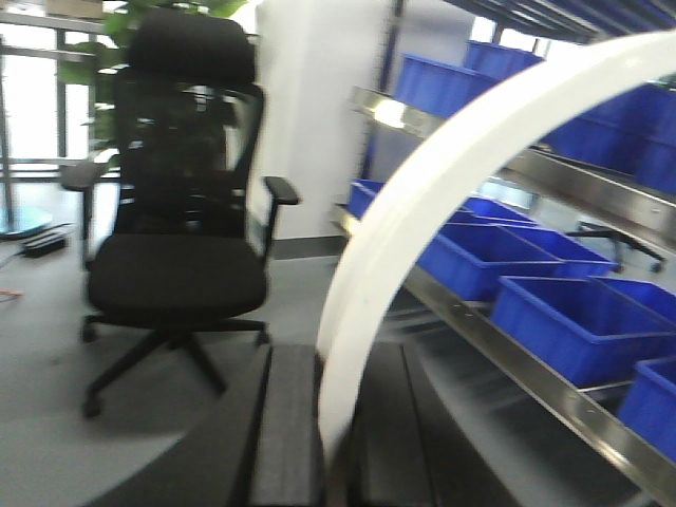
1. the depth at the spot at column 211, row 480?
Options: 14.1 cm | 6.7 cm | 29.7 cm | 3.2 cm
6.7 cm
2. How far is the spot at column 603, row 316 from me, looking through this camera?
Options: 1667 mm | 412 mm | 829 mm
1667 mm
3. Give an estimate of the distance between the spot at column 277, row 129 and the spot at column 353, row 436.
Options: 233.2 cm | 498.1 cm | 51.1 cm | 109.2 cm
233.2 cm
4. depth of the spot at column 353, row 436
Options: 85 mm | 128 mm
85 mm
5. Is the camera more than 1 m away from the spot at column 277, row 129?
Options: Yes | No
Yes
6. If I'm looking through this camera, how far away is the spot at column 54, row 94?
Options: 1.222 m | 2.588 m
2.588 m
